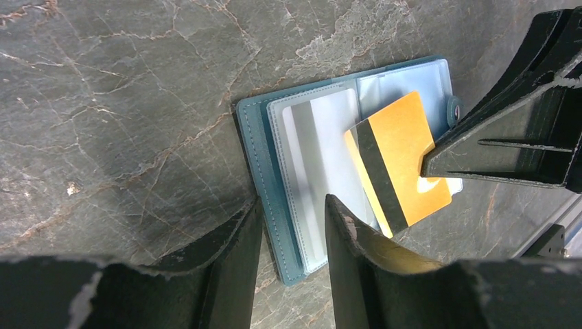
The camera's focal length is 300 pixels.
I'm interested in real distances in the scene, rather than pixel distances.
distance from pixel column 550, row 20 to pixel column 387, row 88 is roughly 4.1 inches
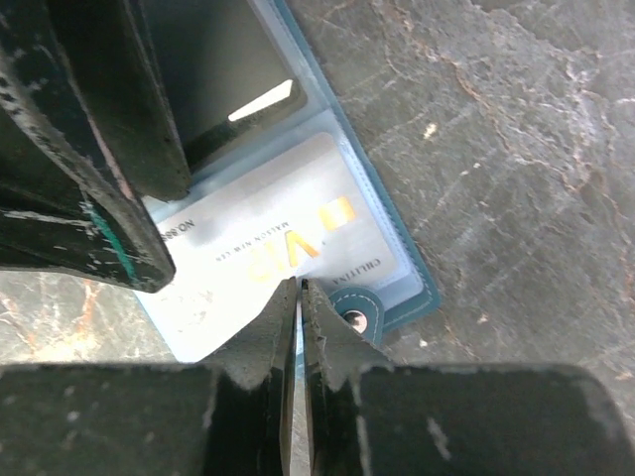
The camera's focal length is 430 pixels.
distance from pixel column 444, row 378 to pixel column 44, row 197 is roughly 3.7 inches
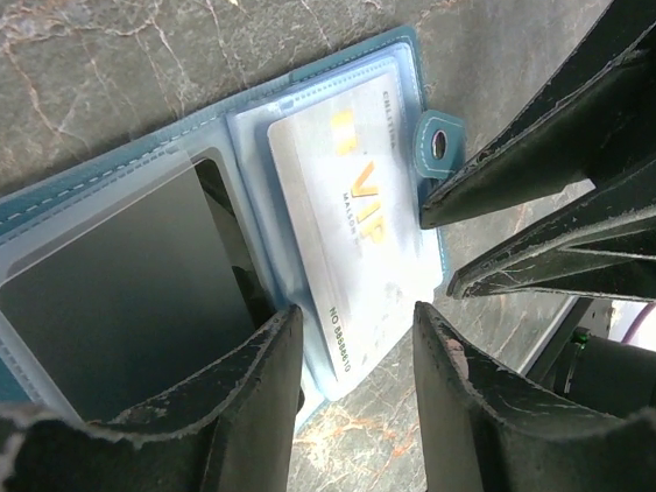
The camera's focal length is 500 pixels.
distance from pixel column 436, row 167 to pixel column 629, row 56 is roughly 2.6 inches
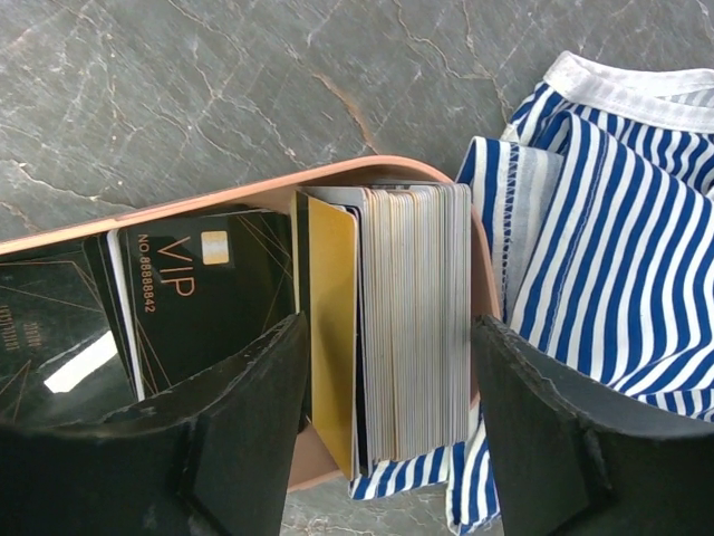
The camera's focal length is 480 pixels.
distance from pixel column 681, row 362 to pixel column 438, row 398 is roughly 4.5 inches
